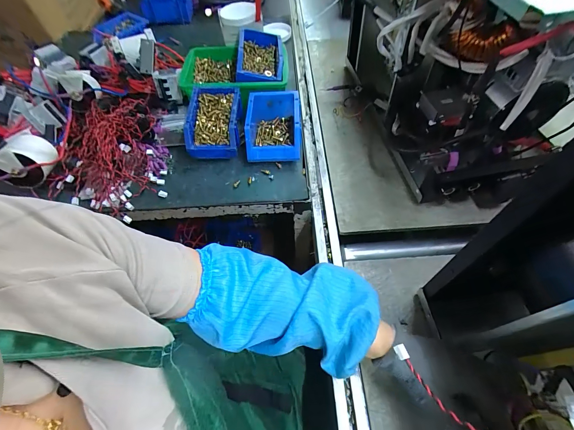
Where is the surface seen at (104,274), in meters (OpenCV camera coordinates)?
(-0.133, 0.043, 0.204)

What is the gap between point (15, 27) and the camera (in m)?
0.850

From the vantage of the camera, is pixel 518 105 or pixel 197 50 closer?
pixel 518 105

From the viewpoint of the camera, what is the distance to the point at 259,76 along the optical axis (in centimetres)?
63.6

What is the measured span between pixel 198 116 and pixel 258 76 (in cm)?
17.1

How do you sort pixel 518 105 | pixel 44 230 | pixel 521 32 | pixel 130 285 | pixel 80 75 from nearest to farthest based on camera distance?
pixel 44 230 → pixel 130 285 → pixel 521 32 → pixel 518 105 → pixel 80 75

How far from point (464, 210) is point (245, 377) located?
1.605 ft

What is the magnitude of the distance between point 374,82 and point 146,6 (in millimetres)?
795

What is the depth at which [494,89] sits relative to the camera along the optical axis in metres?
0.520

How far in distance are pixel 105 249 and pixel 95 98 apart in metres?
0.598

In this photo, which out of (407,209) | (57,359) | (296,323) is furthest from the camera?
(407,209)

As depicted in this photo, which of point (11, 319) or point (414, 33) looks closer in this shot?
point (11, 319)

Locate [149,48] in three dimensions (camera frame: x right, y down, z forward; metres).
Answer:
(-0.333, -0.404, 0.679)

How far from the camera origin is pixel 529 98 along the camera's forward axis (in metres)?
0.416

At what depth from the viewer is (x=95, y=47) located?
2.446 feet

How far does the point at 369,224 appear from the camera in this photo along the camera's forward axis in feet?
1.728

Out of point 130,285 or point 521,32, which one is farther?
point 521,32

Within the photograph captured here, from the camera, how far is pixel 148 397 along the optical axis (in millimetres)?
200

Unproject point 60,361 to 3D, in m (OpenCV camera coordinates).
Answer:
(-0.131, 0.085, 0.162)

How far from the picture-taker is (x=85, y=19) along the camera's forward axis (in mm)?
1151

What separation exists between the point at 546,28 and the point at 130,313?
451 mm

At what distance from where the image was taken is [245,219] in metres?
0.934

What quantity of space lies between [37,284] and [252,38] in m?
0.737
